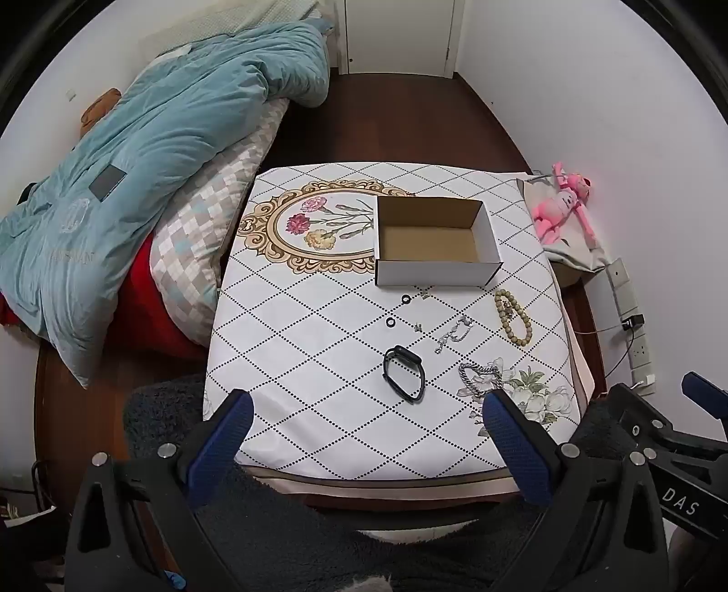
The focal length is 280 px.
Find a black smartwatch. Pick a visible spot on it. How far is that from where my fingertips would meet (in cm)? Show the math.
Where the fingertips would meet: pixel (365, 382), depth ≈ 13.1 cm
Black smartwatch: pixel (403, 354), depth ≈ 36.2 cm
Forward = object depth - fingertip depth = 36.2 - 13.1 = 23.1 cm
Right of the fingertips ≈ 4.9 cm
Down from the fingertips ≈ 2.5 cm
Total distance = √(forward² + right² + down²) = √(23.1² + 4.9² + 2.5²) = 23.7 cm
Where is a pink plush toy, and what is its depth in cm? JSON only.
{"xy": [549, 214], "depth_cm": 76.5}
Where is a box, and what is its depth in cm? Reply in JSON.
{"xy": [431, 241], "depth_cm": 44.1}
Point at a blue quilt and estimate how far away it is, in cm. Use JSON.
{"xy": [178, 116], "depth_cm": 37.3}
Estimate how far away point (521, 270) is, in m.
0.423
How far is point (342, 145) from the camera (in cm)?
120.5
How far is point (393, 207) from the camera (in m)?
0.426
